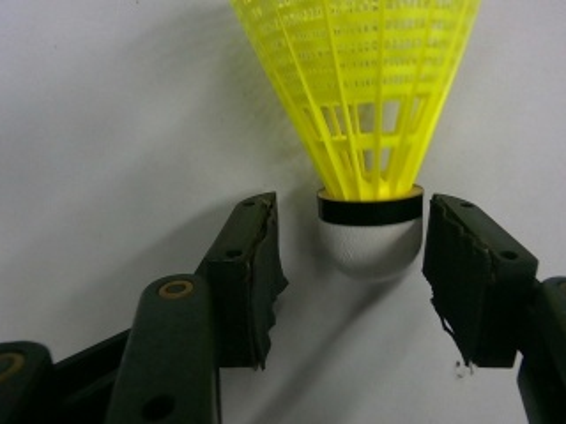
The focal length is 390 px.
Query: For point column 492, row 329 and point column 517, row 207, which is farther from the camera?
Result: point column 517, row 207
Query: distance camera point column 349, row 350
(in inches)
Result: 4.3 in
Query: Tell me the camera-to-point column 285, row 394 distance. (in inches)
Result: 4.2 in
